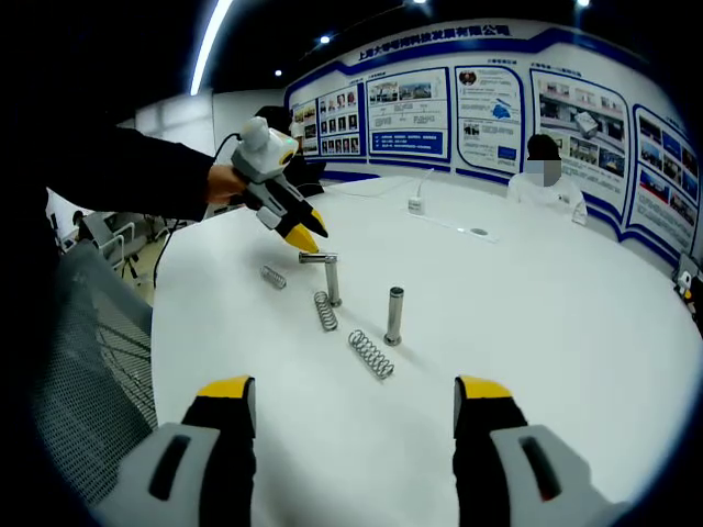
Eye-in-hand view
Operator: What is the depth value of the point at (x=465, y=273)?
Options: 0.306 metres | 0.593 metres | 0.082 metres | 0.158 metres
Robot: 0.306 metres
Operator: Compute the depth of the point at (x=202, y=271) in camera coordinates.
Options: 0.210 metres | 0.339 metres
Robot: 0.339 metres
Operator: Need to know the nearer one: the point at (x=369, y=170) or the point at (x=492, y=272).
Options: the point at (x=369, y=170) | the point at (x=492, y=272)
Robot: the point at (x=492, y=272)
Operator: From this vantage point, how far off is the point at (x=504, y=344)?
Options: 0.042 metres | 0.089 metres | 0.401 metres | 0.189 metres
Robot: 0.189 metres
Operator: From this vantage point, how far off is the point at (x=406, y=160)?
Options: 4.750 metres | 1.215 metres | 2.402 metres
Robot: 2.402 metres
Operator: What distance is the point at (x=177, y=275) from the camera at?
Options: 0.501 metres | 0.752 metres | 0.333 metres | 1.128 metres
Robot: 0.333 metres
